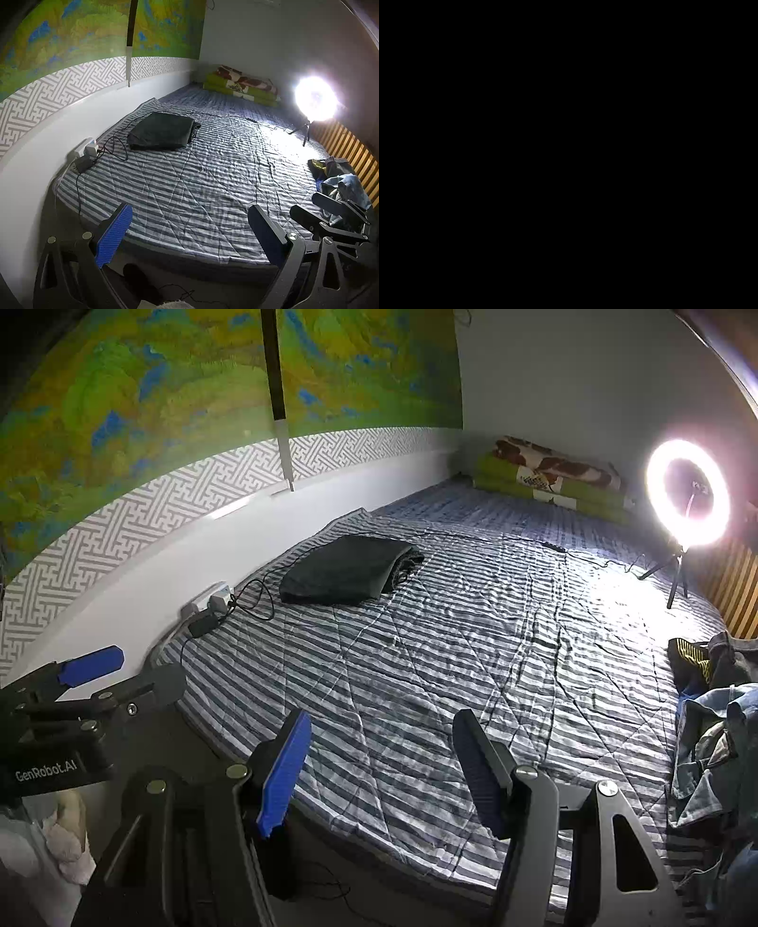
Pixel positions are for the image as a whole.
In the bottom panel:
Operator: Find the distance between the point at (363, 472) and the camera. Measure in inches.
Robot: 38.3 in
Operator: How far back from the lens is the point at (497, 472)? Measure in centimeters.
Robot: 123.0 cm
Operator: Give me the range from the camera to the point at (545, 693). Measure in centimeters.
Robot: 37.1 cm
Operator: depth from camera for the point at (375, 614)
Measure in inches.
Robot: 21.6 in
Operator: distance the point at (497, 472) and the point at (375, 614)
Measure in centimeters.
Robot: 121.5 cm
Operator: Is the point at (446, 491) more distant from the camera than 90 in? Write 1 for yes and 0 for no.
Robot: 0
